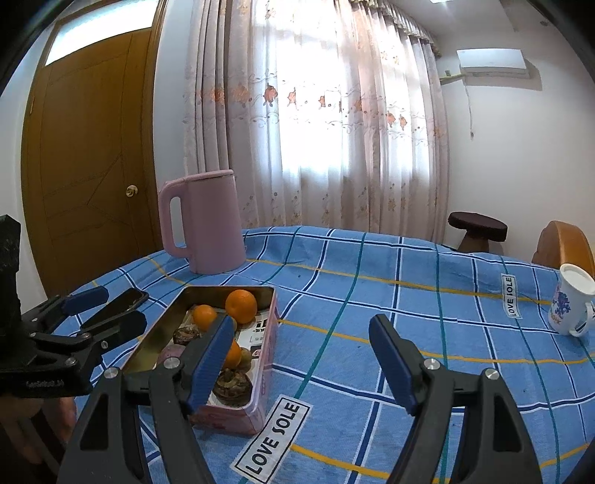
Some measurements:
Query: Tell me the distance between the camera and point (167, 241). Tell me briefly.
Result: Depth: 0.415 m.
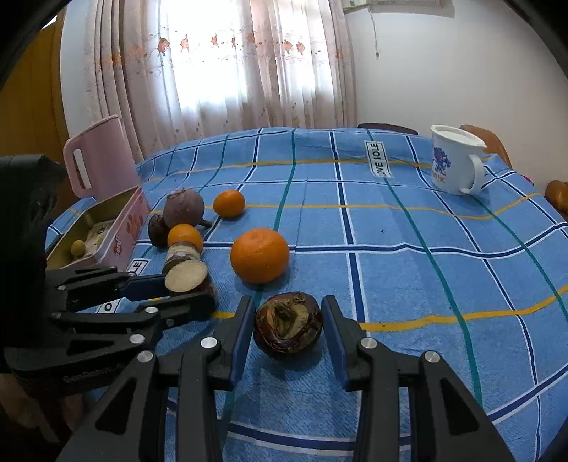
Query: Tell me the distance between the camera and point (296, 226). Tell me briefly.
Result: Depth: 0.231 m.
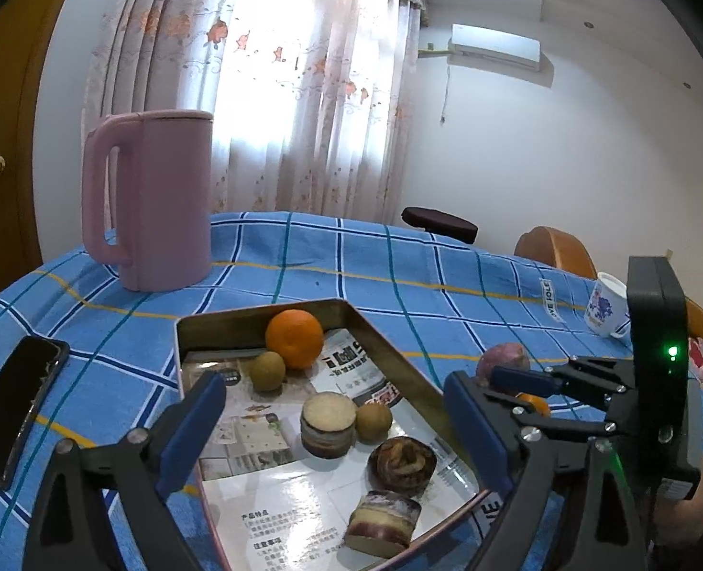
Query: Tell me the distance between the camera and point (211, 60). Tell me briefly.
Result: Depth: 0.700 m.
